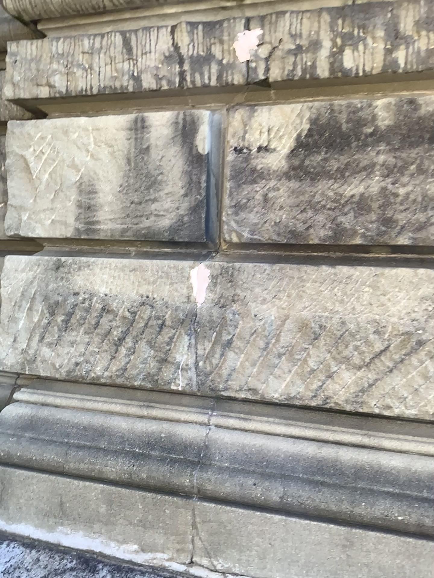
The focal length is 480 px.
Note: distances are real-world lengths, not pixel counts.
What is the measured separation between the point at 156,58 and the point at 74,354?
3.53 feet

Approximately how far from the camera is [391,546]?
1347 millimetres

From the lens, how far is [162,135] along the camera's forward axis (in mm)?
1644

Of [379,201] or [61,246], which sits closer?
[379,201]

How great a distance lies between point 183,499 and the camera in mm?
1525

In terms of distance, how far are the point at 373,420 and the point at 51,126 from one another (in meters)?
1.52

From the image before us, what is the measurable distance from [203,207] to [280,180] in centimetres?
27

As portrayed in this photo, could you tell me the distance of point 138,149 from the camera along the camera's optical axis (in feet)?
5.47

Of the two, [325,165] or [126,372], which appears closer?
[325,165]

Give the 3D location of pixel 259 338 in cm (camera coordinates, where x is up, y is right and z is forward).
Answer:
(-18, 14, 155)

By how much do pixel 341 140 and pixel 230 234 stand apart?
1.50 ft

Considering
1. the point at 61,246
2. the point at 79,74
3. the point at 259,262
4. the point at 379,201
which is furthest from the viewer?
the point at 61,246

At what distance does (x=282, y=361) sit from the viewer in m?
1.53

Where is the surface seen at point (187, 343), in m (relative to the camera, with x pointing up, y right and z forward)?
(-0.20, -0.10, 1.62)

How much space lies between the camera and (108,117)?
171 cm

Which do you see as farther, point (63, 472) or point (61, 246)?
point (61, 246)

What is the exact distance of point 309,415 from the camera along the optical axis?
1590 mm

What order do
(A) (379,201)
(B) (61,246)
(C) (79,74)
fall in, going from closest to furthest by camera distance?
(A) (379,201), (C) (79,74), (B) (61,246)

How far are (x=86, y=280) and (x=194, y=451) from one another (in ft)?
2.33

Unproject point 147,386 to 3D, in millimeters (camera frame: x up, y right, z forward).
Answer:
(-361, -241, 1673)

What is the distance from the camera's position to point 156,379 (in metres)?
1.65

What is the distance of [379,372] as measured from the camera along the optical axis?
144cm

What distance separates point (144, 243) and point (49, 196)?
409mm
